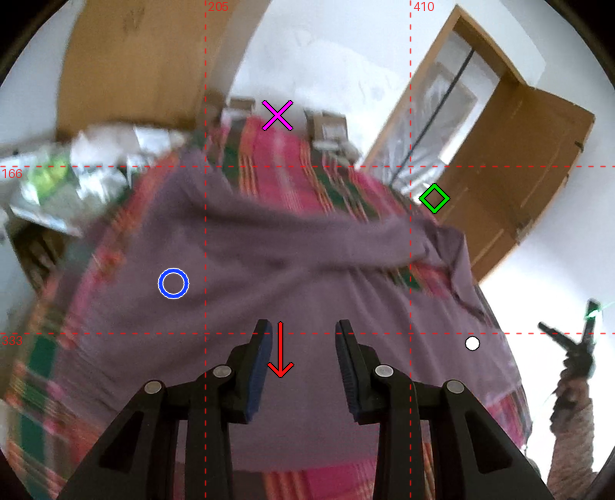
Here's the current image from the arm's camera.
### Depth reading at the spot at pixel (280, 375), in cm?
16.9 cm

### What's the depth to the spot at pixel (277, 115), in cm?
120.4 cm

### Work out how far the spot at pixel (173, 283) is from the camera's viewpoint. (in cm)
16.9 cm

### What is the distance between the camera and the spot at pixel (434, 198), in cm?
179.6 cm

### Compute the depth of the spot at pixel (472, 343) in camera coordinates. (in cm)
30.2 cm

